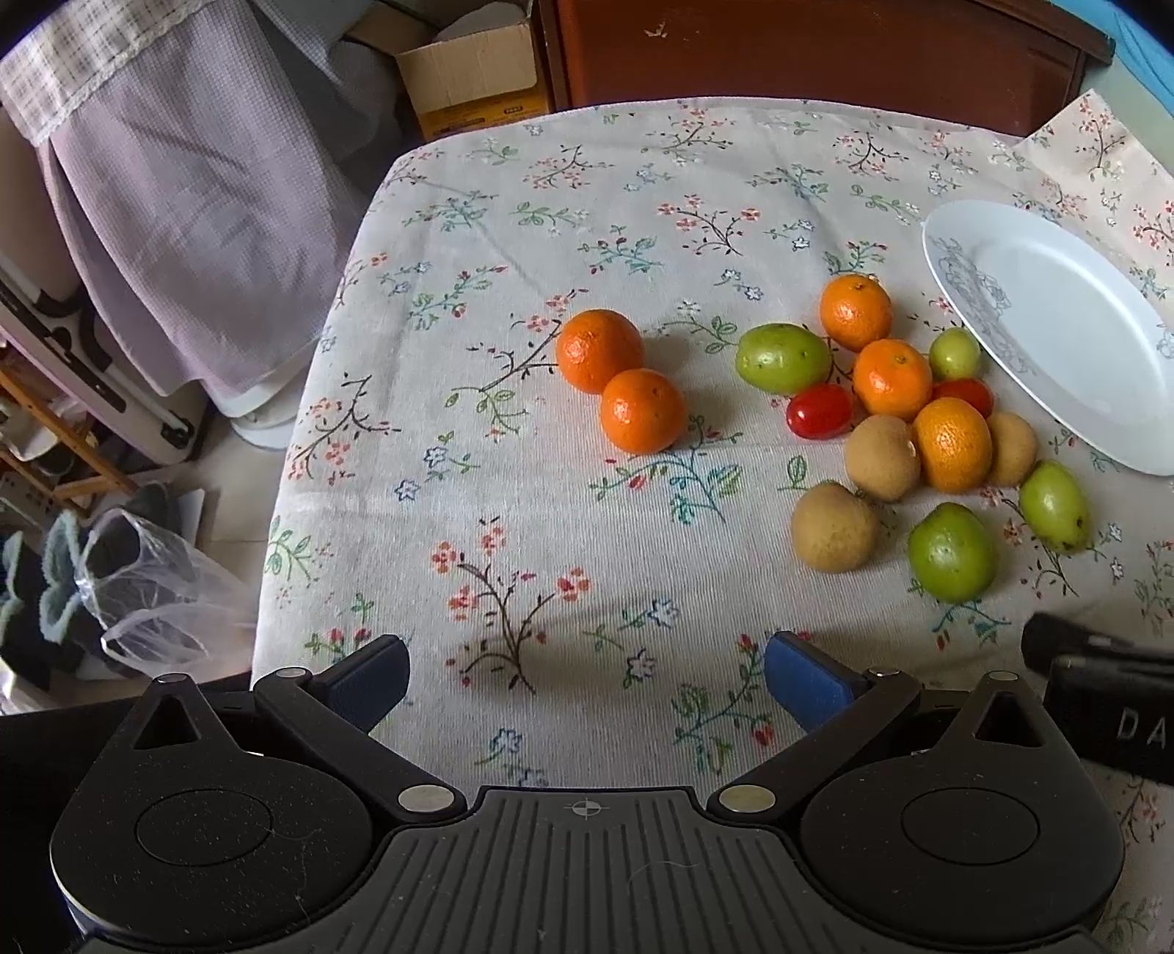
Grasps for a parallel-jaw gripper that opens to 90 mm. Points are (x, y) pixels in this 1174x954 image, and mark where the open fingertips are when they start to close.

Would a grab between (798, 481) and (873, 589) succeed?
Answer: Yes

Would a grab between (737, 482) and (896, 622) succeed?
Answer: Yes

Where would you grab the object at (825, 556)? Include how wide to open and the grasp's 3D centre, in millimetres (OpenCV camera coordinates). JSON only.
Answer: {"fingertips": [[763, 498], [886, 587]], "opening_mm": 51, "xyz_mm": [76, 11, 165]}

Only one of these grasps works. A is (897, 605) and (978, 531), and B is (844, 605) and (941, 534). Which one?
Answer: A

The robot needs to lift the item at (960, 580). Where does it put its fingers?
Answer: [[864, 627], [1019, 551]]

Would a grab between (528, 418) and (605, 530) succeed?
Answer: No

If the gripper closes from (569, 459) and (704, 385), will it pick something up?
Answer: Yes

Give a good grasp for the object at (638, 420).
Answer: [[573, 429], [714, 425]]

